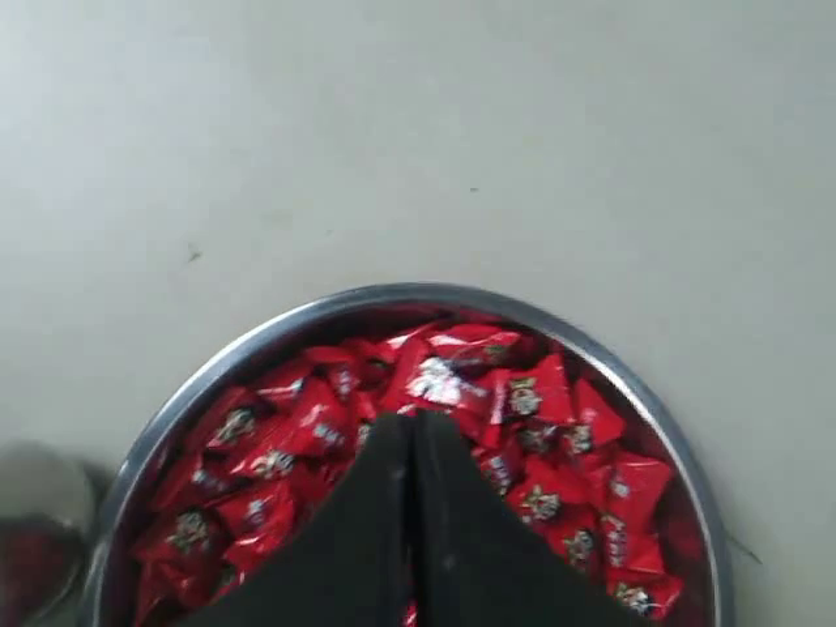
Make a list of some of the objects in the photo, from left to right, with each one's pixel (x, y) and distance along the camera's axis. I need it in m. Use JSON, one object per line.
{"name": "red wrapped candy", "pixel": [191, 540], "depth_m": 0.236}
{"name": "red wrapped candy", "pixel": [193, 480], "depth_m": 0.248}
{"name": "red wrapped candy", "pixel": [195, 589], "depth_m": 0.242}
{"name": "red wrapped candy", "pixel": [238, 418], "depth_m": 0.251}
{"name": "red wrapped candy", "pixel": [248, 511], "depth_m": 0.248}
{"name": "red wrapped candy", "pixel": [281, 387], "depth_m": 0.255}
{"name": "red wrapped candy", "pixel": [341, 369], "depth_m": 0.254}
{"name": "red wrapped candy", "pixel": [419, 374], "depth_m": 0.251}
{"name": "red wrapped candy", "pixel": [461, 345], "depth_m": 0.250}
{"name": "red wrapped candy", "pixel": [537, 436], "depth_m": 0.264}
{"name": "red wrapped candy", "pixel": [541, 392], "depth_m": 0.249}
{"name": "red wrapped candy", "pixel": [545, 489], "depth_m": 0.259}
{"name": "red wrapped candy", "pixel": [574, 536], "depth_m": 0.257}
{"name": "red wrapped candy", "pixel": [597, 425], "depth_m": 0.244}
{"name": "red wrapped candy", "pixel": [635, 553], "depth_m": 0.254}
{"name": "red wrapped candy", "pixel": [638, 482], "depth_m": 0.250}
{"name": "red wrapped candy", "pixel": [652, 598], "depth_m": 0.254}
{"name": "round metal bowl", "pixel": [692, 537], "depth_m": 0.244}

